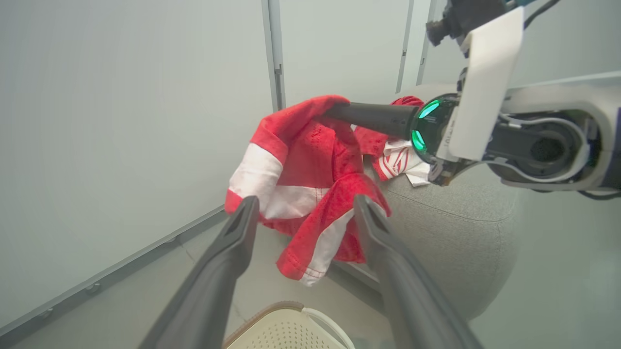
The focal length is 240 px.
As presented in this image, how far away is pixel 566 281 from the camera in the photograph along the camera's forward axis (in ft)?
2.051

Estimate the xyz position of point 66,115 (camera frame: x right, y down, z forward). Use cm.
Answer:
(-51.7, -15.0, 47.3)

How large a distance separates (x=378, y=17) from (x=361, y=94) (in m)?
0.373

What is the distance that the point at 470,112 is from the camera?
5.01 inches

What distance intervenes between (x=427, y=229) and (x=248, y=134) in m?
0.668

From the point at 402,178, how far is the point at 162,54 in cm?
64.0

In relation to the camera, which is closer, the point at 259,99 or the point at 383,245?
the point at 383,245

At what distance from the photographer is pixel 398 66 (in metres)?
1.503

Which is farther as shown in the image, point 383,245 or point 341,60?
point 341,60

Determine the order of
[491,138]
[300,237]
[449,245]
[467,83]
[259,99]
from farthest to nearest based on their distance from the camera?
[259,99] > [449,245] > [300,237] > [491,138] > [467,83]

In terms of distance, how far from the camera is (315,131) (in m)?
0.194

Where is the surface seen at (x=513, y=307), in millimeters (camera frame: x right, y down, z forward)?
(525, 317, 588)

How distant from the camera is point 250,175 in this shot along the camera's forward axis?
166mm

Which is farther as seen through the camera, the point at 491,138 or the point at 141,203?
the point at 141,203

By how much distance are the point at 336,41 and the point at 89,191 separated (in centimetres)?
102.3

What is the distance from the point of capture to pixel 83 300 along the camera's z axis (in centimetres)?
64.1

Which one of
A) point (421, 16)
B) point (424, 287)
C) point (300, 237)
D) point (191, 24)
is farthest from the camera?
point (421, 16)

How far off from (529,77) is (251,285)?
154.9 centimetres

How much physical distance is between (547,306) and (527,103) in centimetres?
74.6

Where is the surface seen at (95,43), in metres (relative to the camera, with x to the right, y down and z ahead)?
(-0.453, -0.300, 0.469)

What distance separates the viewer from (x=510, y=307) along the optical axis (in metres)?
0.588

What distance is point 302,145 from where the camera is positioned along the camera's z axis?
19.4cm

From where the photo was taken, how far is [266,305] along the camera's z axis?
0.625 meters
